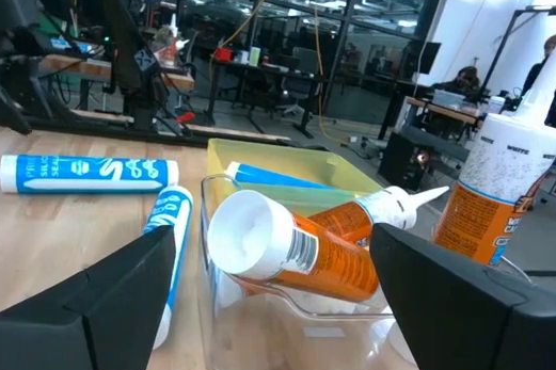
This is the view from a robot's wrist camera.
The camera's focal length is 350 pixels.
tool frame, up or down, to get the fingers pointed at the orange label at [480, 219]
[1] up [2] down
[2] down
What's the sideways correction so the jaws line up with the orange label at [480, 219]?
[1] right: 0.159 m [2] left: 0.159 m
[1] right: 0.159 m
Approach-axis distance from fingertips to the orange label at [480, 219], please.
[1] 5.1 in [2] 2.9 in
[1] 5.1 in
